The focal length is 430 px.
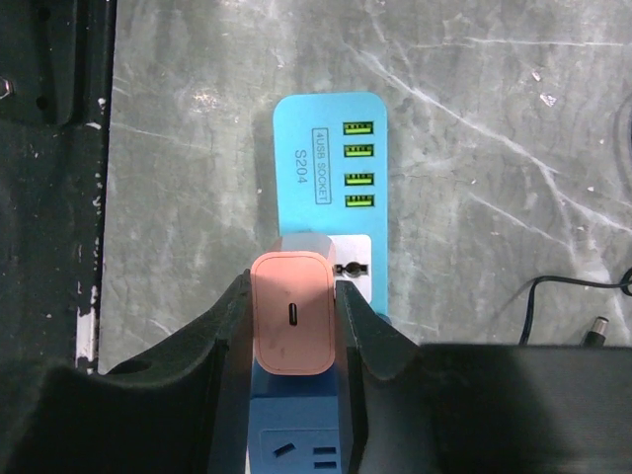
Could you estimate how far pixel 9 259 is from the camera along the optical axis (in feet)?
0.78

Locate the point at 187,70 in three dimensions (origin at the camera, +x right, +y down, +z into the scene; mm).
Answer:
(-63, -81, 208)

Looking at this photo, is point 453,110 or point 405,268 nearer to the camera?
point 453,110

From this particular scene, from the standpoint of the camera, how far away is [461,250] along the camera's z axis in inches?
8.78

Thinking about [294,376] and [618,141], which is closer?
[294,376]

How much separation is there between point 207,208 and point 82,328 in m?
0.11

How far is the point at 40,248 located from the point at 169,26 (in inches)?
5.44

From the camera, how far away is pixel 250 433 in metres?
0.15

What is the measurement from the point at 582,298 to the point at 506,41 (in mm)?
137

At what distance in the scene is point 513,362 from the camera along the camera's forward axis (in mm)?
33

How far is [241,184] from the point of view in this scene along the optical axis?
22.1 centimetres

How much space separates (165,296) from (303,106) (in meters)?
0.13

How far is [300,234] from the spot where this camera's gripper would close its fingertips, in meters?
0.04

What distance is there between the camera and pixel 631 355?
0.112 ft

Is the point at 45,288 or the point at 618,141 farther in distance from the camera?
the point at 45,288

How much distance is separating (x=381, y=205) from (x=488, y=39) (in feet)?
0.31

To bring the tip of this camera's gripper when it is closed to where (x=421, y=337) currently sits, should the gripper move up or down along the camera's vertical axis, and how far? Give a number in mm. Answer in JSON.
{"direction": "down", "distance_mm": 37}

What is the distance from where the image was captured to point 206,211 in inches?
8.89

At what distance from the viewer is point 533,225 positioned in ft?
0.71

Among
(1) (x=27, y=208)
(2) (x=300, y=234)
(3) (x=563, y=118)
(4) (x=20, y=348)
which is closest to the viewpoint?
(2) (x=300, y=234)

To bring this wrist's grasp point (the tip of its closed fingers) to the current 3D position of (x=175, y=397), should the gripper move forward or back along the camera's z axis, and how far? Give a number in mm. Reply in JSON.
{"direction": "back", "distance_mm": 95}

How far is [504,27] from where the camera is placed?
0.20 metres

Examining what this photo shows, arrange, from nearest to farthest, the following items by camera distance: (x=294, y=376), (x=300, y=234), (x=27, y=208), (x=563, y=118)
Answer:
(x=294, y=376) < (x=300, y=234) < (x=563, y=118) < (x=27, y=208)

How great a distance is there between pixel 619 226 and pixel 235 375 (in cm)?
21.2

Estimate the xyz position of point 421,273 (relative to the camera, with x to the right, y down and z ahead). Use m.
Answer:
(0.056, 0.019, 0.227)

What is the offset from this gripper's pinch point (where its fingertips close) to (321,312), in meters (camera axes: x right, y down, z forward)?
(0.007, 0.007, -0.009)

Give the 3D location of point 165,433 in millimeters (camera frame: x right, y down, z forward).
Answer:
(-19, 25, 54)
